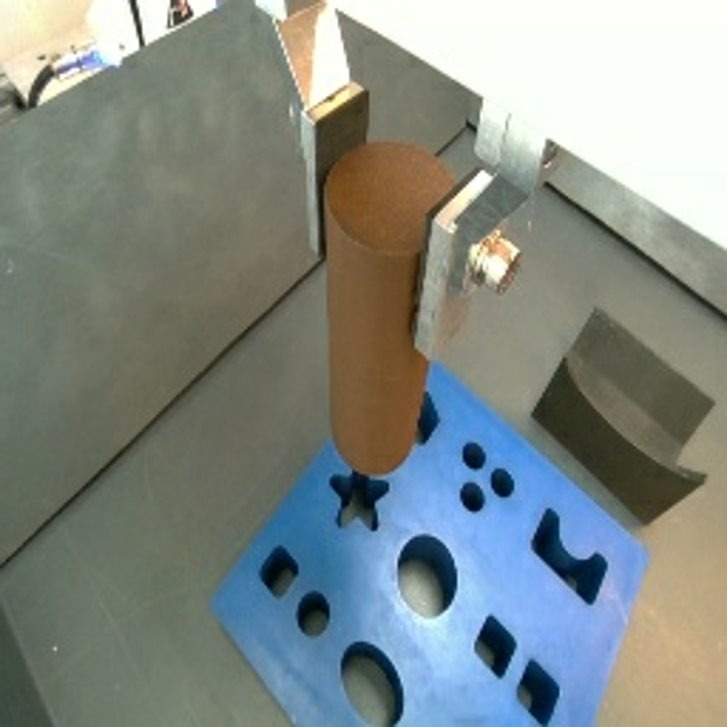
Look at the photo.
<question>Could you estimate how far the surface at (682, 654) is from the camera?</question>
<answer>34.6cm.</answer>
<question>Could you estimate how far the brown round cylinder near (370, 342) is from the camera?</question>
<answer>14.4cm.</answer>
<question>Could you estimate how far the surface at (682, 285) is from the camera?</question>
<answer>52.3cm.</answer>
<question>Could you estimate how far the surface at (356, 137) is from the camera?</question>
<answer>14.4cm.</answer>
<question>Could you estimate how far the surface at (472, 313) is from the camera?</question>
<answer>48.8cm.</answer>
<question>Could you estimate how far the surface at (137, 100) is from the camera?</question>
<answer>30.9cm.</answer>
